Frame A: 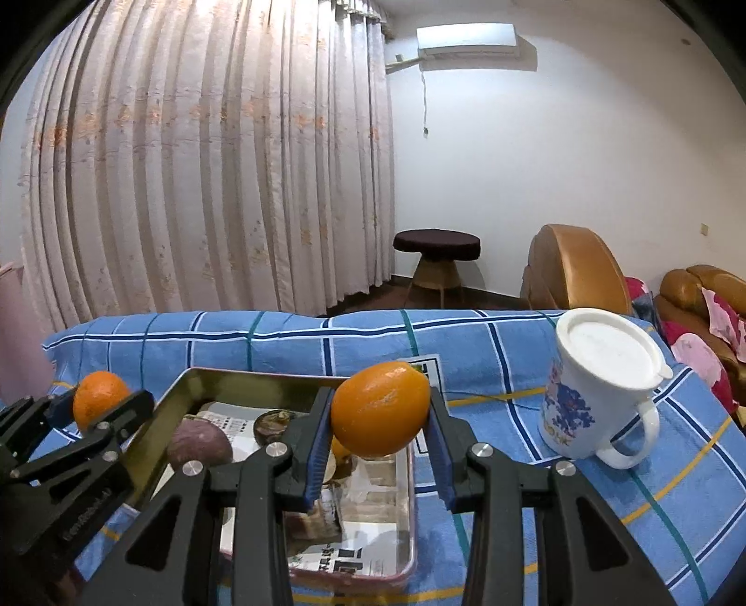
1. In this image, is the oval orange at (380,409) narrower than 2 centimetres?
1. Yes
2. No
2.
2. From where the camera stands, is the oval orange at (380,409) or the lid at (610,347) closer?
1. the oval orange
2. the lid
1.
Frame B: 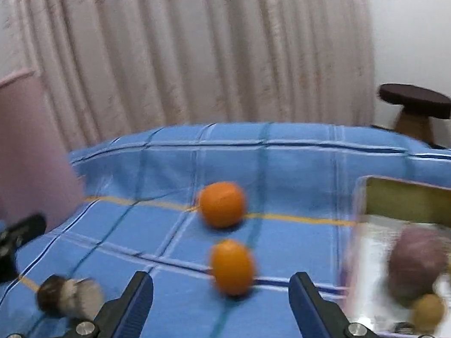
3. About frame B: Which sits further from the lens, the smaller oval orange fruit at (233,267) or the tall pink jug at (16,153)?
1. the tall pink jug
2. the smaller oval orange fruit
1.
